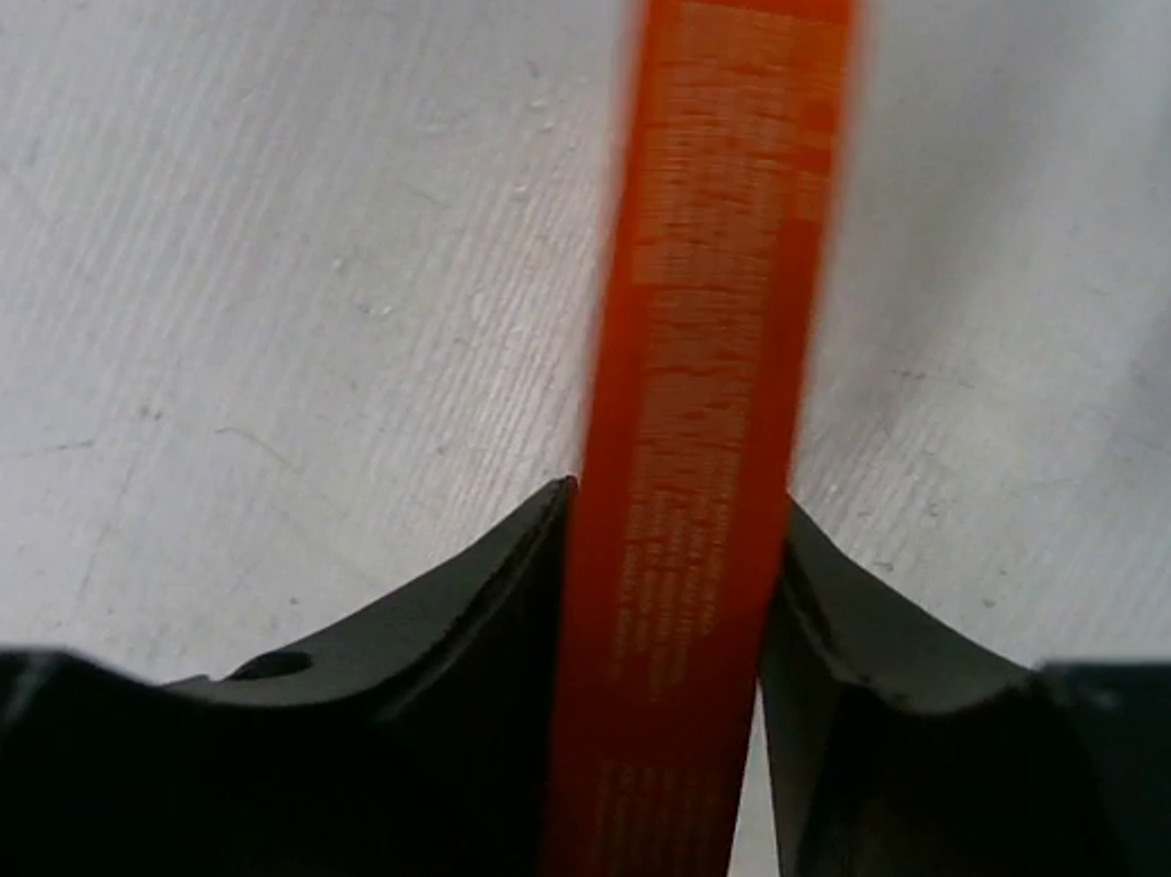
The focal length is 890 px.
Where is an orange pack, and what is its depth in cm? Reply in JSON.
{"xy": [736, 113], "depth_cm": 9.9}
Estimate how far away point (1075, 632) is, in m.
0.211
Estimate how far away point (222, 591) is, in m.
0.206
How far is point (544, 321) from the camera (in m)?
0.195
